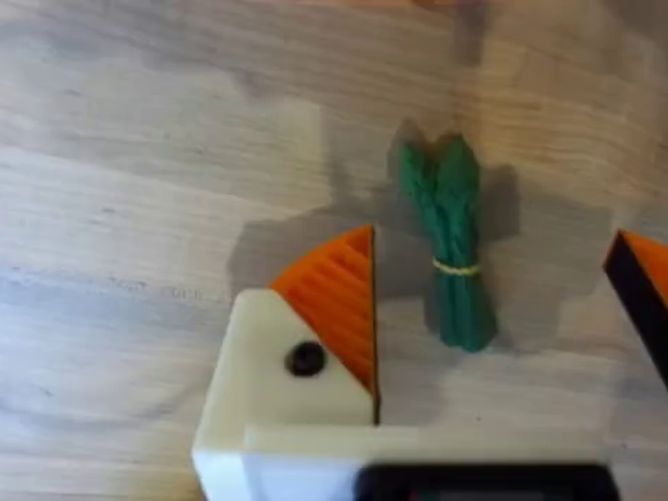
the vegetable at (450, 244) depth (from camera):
219 mm
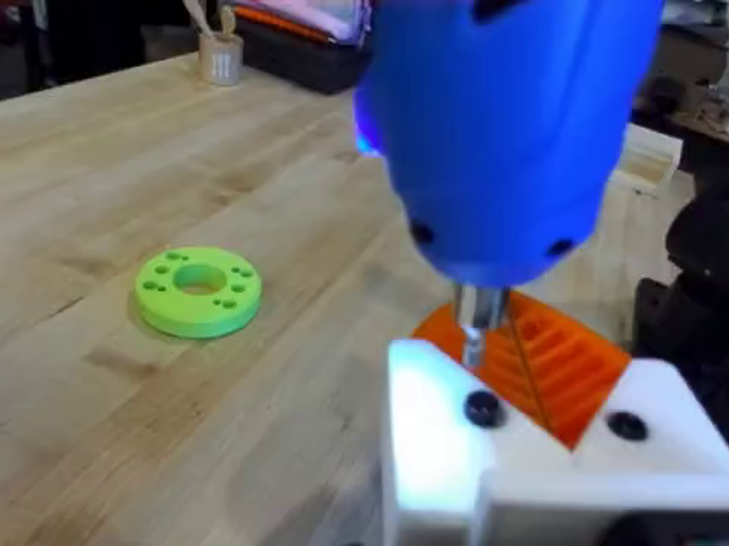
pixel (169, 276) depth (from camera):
410 mm
